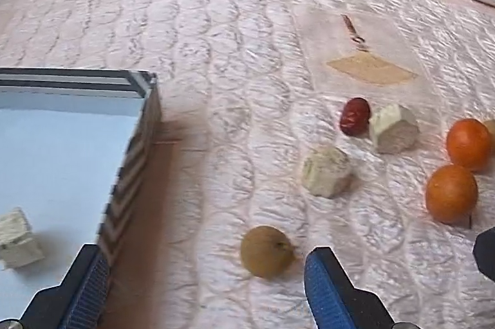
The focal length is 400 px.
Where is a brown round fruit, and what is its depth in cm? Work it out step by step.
Location: (265, 250)
Edge pixels: (249, 272), (283, 232)
Apparent span = sqrt((283 - 249)^2 + (272 - 232)^2) = 52 px
Physical span: about 2.4 cm
Depth = focal length * physical span / apparent span = 400 * 2.4 / 52 = 18.5 cm
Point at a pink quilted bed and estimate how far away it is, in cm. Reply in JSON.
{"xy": [210, 29], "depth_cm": 32.4}
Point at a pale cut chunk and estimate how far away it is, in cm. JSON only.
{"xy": [16, 238], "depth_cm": 16.7}
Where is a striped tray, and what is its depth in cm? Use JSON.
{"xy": [140, 120], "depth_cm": 20.1}
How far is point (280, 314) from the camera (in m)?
0.17
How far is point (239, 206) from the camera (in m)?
0.21
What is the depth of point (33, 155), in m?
0.23
